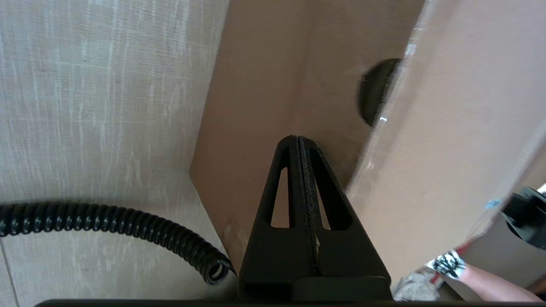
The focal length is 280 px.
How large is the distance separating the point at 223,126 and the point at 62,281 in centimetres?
23.2

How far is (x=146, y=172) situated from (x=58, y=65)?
107mm

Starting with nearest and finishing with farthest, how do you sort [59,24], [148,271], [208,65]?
[59,24] → [208,65] → [148,271]

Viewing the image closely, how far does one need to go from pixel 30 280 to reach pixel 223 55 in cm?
27.3

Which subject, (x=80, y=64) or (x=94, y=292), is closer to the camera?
(x=80, y=64)

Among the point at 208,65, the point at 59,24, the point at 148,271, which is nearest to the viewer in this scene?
the point at 59,24

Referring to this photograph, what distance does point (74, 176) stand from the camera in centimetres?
21.9

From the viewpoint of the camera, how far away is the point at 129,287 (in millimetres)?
333

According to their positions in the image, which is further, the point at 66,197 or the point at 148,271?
the point at 148,271

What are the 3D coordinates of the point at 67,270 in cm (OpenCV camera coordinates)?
(-20.4, 11.2, 27.1)

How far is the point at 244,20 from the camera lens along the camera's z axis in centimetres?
20.1

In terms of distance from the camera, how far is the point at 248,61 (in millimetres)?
196

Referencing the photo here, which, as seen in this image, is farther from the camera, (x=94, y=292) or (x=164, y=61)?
(x=94, y=292)

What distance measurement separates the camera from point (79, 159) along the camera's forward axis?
0.701 feet

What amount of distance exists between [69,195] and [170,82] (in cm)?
12.4

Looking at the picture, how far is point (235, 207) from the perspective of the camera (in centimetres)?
19.6

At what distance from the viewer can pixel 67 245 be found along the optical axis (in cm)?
25.7

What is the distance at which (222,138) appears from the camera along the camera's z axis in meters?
0.23

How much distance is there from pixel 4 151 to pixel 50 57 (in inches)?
2.88

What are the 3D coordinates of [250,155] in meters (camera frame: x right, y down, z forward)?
(-0.016, -0.001, 0.190)

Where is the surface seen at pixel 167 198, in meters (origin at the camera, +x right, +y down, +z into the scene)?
(-0.108, 0.042, 0.283)

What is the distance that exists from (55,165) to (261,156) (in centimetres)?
15.9

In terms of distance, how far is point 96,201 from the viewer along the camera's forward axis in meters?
0.24
